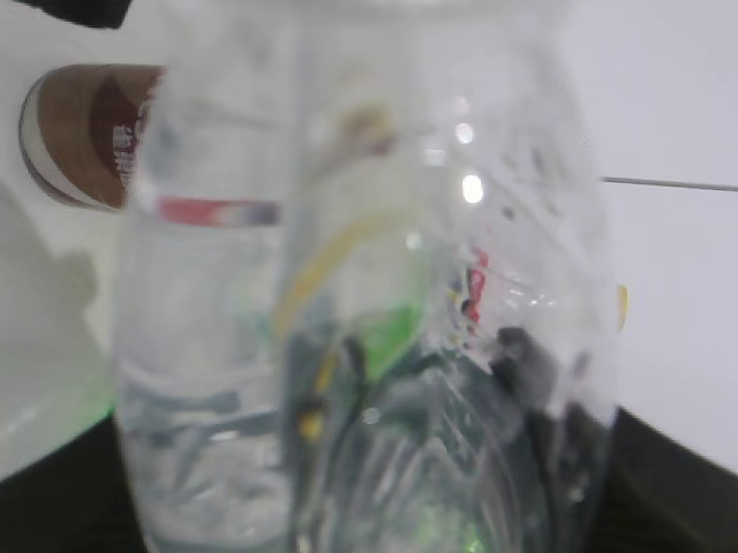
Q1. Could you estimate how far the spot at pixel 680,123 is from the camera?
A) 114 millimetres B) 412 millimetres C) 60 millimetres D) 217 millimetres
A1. B

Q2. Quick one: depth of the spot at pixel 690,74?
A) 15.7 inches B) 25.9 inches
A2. A

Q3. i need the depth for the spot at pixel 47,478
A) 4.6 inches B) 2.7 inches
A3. B

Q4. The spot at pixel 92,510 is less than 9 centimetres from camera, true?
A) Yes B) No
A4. A

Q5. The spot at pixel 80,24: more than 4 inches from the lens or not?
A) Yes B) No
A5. A

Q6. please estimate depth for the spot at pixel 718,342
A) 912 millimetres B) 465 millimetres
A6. B

